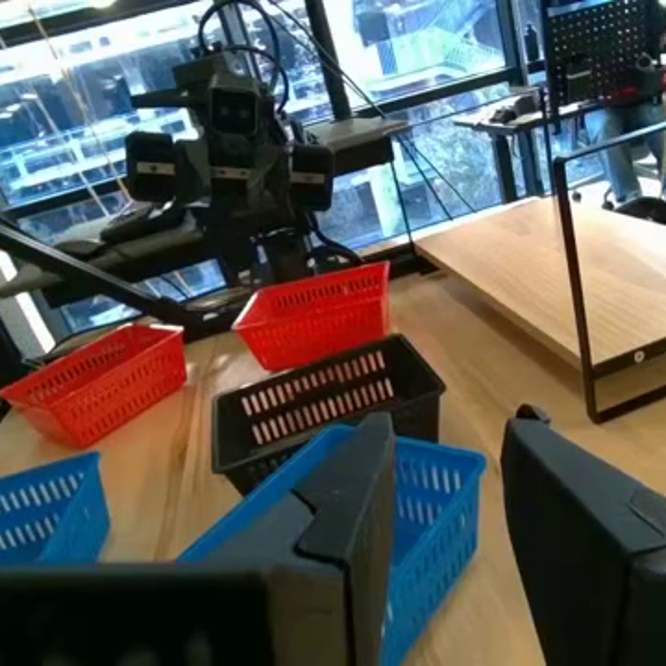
Query: Find the gripper displacement, left-right and up-down in the camera view, that aligns it with the top blue basket near [23, 518].
Result: Left 27.0 centimeters / down 20.9 centimeters
Query: How far left or right of the fingertips is the black basket near [376, 378]?
Result: Left 2.7 centimeters
Query: In the approach direction, what's the distance between the fingertips and the black basket near [376, 378]?
Result: 34.0 centimeters
Query: How far does the hand need to go straight ahead to be even with the top blue basket near [23, 518]?
Result: 24.4 centimeters
